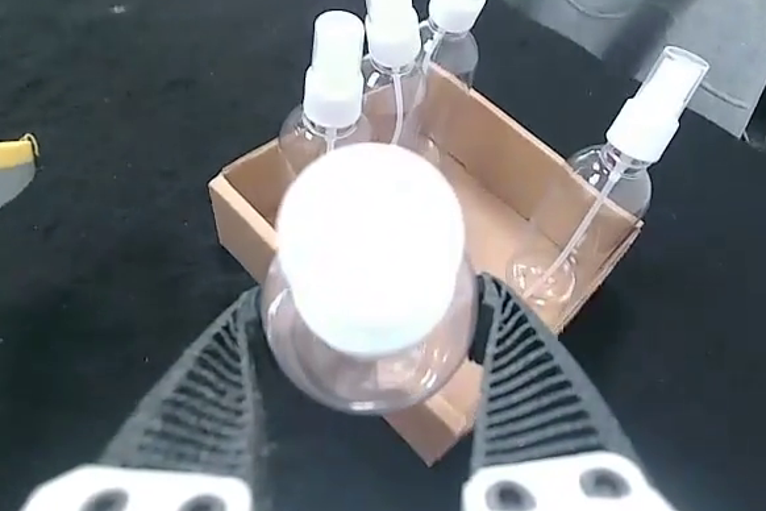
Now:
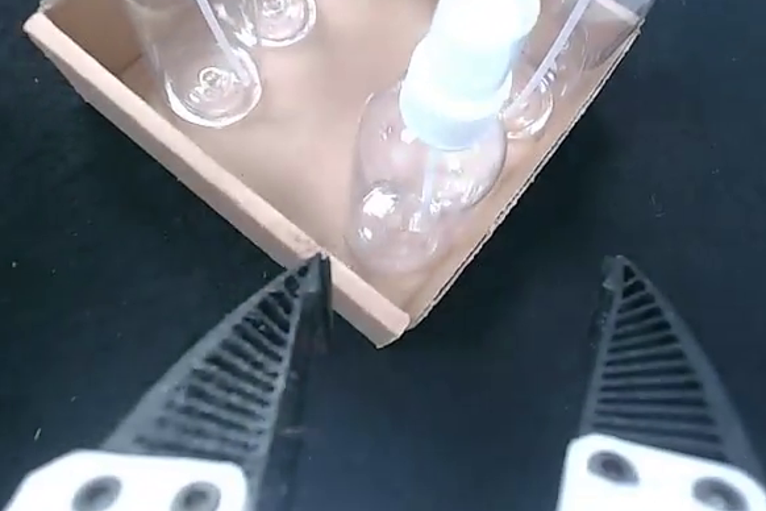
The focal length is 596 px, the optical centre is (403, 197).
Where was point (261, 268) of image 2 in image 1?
hidden
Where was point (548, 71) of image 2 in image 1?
[569, 255]
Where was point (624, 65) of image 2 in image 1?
[630, 254]
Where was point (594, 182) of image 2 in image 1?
[608, 348]
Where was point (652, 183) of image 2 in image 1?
[656, 355]
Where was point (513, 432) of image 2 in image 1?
out of view
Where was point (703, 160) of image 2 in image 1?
[698, 341]
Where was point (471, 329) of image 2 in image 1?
hidden
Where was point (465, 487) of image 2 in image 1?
out of view
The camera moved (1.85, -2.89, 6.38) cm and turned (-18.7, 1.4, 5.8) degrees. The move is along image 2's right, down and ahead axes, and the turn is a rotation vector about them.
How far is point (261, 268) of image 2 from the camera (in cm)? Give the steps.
In image 1: hidden, so can't triangulate
Depth ≈ 22.1 cm
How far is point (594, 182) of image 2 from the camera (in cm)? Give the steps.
In image 1: (608, 348)
Lens distortion: small
Corrected for the turn = (608, 348) rotated by (18.7, -1.4, -5.8) degrees = (591, 130)
Disparity in y = 130 − 182 = -52 px
Pixels from centre = 130 − 197 = -67 px
Depth = (focal length × move down − pixels from centre × move ahead) / disparity = (596 × (-2.89) − (-67) × 6.38) / (-52) = (-1722.44 − (-427.46)) / (-52) = -1294.98 / (-52) = 24.9 cm
